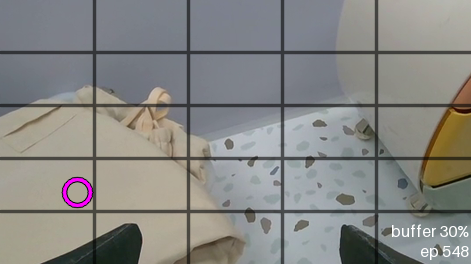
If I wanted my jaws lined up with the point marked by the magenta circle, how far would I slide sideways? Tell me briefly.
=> Probably 135 millimetres to the left.
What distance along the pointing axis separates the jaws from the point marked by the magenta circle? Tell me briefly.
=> About 92 millimetres, forward only.
